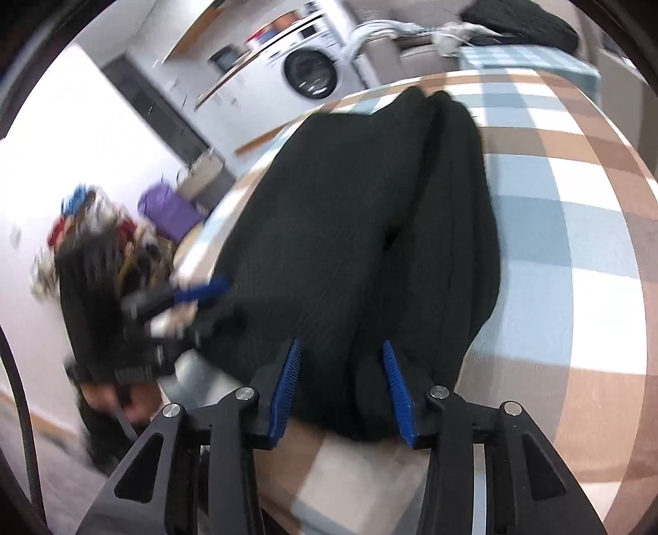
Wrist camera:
camera-to-purple bag @ (169, 210) distance (centimetres): 130.4
camera proximity the surface at (251, 78) vs the surface at (506, 375): surface at (506, 375)
farther from camera (the surface at (360, 69) vs the surface at (436, 260)): surface at (360, 69)
the surface at (473, 361) depth from viewpoint (centimetres): 12.8
the surface at (446, 291) z distance from camera (centimetres): 13.1
the surface at (255, 437) range from camera (centimetres): 6.6
the surface at (360, 69) / the purple bag @ (169, 210) distance (centimetres): 173.9
